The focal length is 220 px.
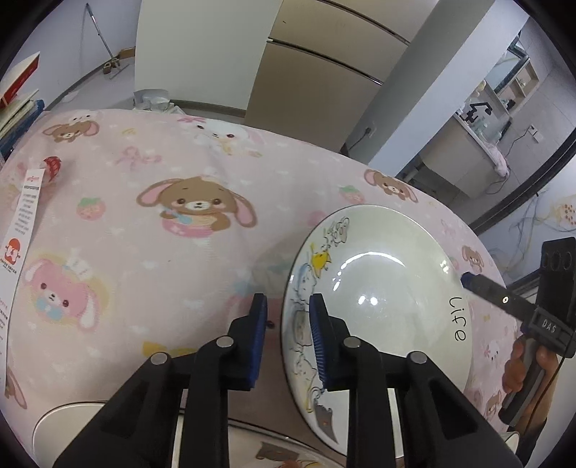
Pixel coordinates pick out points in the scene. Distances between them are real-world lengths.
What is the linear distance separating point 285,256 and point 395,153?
130.6 centimetres

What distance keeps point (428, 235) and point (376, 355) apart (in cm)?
16.7

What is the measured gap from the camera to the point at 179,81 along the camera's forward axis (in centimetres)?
110.6

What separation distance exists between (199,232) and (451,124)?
1.481 metres

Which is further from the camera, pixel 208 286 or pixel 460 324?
pixel 460 324

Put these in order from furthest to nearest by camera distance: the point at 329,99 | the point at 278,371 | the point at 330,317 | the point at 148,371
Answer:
the point at 329,99, the point at 278,371, the point at 330,317, the point at 148,371

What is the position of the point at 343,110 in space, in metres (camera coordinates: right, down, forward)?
(0.262, -0.615, 0.871)

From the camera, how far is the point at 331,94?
804 millimetres

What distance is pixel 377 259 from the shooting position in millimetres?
190

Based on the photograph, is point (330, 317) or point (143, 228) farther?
point (143, 228)

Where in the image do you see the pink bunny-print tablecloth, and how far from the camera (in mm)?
[162,162], 160 mm

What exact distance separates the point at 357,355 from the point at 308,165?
0.192m

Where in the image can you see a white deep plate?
(378,273)

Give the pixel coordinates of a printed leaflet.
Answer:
(25,223)

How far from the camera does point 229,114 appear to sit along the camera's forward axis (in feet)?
4.584

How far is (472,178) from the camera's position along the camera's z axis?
1177mm

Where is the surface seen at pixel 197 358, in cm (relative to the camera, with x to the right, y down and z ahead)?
(-3.5, 4.5, 7.2)

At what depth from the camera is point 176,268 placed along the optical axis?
129mm

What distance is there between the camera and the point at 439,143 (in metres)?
1.048

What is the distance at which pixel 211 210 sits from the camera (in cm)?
15.6
